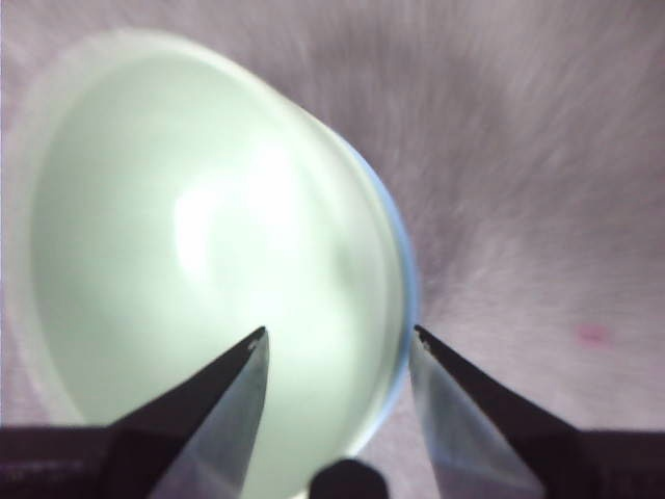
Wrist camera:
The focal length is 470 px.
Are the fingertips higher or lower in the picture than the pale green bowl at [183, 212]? Lower
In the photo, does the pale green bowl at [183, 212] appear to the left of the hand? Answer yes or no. Yes
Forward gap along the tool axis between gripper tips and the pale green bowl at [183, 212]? ~8.4 cm
